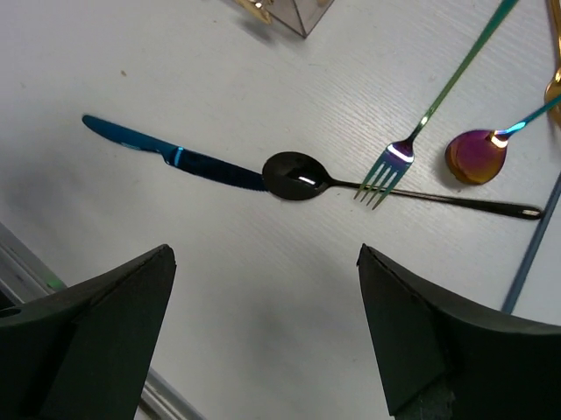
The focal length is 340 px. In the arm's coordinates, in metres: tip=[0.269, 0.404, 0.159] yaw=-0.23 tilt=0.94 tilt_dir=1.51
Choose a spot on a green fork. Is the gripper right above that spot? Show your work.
Green fork: pixel (399, 156)
Going straight down, the gripper lands at: (311, 240)
Gap right in the image ≈ 0.070 m
Gap up in the image ≈ 0.069 m
Image right, in the arm's axes = (cos(yaw), sin(yaw)) = (cos(-0.23), sin(-0.23)) = (0.974, -0.228)
Image up, in the arm's axes = (-sin(yaw), cos(yaw)) = (0.228, 0.974)
Move = gap right × image right + gap up × image up = 0.070 × (0.974, -0.228) + 0.069 × (0.228, 0.974) = (0.084, 0.051) m
Target = tip + move = (0.269, 0.404) + (0.084, 0.051) = (0.353, 0.455) m
Distance to move = √(0.084² + 0.051²) = 0.098 m
Lined up (within 0.02 m)? 0.098 ≥ 0.02, so no
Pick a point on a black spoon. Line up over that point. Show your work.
Black spoon: pixel (303, 174)
Going straight down, the gripper lands at: (311, 240)
Gap right in the image ≈ -0.004 m
Gap up in the image ≈ 0.053 m
Image right, in the arm's axes = (cos(yaw), sin(yaw)) = (cos(-0.23), sin(-0.23)) = (0.974, -0.228)
Image up, in the arm's axes = (-sin(yaw), cos(yaw)) = (0.228, 0.974)
Move = gap right × image right + gap up × image up = -0.004 × (0.974, -0.228) + 0.053 × (0.228, 0.974) = (0.008, 0.053) m
Target = tip + move = (0.269, 0.404) + (0.008, 0.053) = (0.277, 0.457) m
Distance to move = √(0.008² + 0.053²) = 0.054 m
Lined up already (within 0.02 m)? 0.054 ≥ 0.02, so no
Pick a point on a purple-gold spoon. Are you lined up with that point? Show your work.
Purple-gold spoon: pixel (476, 156)
Going straight down, the gripper lands at: (311, 240)
Gap right in the image ≈ 0.121 m
Gap up in the image ≈ 0.063 m
Image right, in the arm's axes = (cos(yaw), sin(yaw)) = (cos(-0.23), sin(-0.23)) = (0.974, -0.228)
Image up, in the arm's axes = (-sin(yaw), cos(yaw)) = (0.228, 0.974)
Move = gap right × image right + gap up × image up = 0.121 × (0.974, -0.228) + 0.063 × (0.228, 0.974) = (0.132, 0.034) m
Target = tip + move = (0.269, 0.404) + (0.132, 0.034) = (0.401, 0.438) m
Distance to move = √(0.132² + 0.034²) = 0.136 m
Lined up (within 0.02 m)? 0.136 ≥ 0.02, so no
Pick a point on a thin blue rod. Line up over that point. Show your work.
Thin blue rod: pixel (531, 253)
Going straight down, the gripper lands at: (311, 240)
Gap right in the image ≈ 0.165 m
Gap up in the image ≈ -0.006 m
Image right, in the arm's axes = (cos(yaw), sin(yaw)) = (cos(-0.23), sin(-0.23)) = (0.974, -0.228)
Image up, in the arm's axes = (-sin(yaw), cos(yaw)) = (0.228, 0.974)
Move = gap right × image right + gap up × image up = 0.165 × (0.974, -0.228) + (-0.006) × (0.228, 0.974) = (0.159, -0.043) m
Target = tip + move = (0.269, 0.404) + (0.159, -0.043) = (0.428, 0.361) m
Distance to move = √(0.159² + (-0.043)²) = 0.165 m
Lined up already (within 0.02 m)? 0.165 ≥ 0.02, so no
